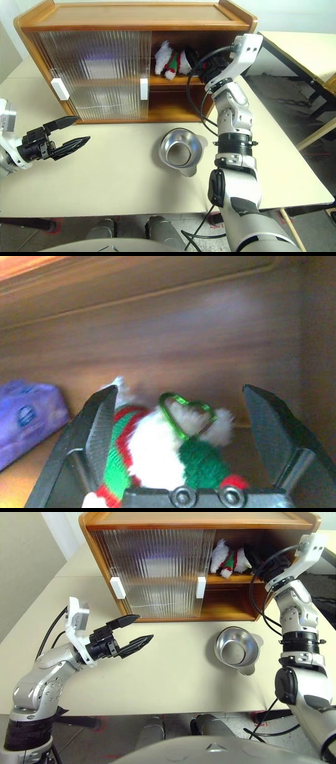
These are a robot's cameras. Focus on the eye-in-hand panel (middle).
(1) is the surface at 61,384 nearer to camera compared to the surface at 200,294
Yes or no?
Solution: No.
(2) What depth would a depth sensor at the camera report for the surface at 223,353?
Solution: 22.2 centimeters.
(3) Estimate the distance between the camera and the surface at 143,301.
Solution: 23.8 centimeters.
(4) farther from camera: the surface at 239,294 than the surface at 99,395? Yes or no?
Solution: Yes.
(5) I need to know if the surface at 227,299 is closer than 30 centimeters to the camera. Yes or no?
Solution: Yes.
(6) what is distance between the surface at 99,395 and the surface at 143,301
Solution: 16.9 centimeters.
